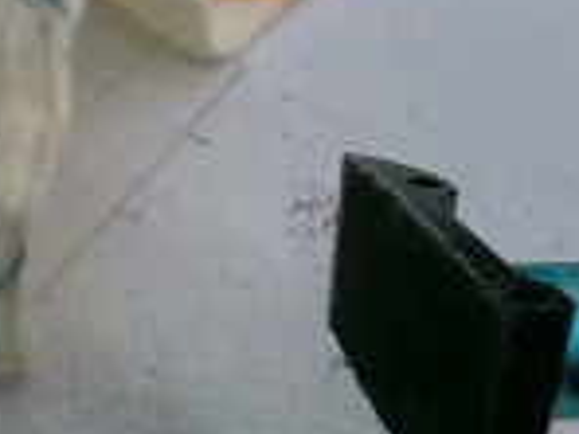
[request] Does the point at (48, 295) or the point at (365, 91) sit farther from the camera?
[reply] The point at (365, 91).
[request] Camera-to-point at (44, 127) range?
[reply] Approximately 14.8 cm.
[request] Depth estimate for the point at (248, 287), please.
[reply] Approximately 15.7 cm.
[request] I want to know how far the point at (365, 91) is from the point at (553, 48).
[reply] Approximately 4.6 cm.
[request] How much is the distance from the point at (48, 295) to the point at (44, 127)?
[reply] Approximately 3.0 cm.
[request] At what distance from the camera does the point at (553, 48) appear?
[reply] Approximately 20.7 cm.
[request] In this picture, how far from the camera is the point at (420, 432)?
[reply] Approximately 9.0 cm.
